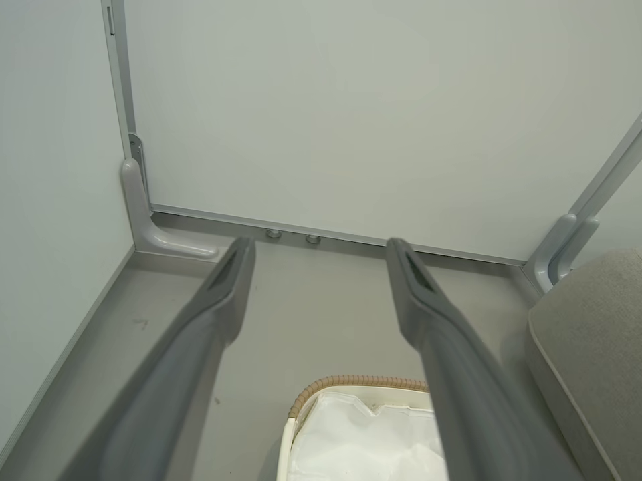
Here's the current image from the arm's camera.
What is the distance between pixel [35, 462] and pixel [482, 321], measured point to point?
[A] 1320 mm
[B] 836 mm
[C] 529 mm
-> B
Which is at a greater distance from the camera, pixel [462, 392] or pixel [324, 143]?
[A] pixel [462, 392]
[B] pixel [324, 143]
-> B
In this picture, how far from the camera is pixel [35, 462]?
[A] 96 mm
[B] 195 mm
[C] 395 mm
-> C
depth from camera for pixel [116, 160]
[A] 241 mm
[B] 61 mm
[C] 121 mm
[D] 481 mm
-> D
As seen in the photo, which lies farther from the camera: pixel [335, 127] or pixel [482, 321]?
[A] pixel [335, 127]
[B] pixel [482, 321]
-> B
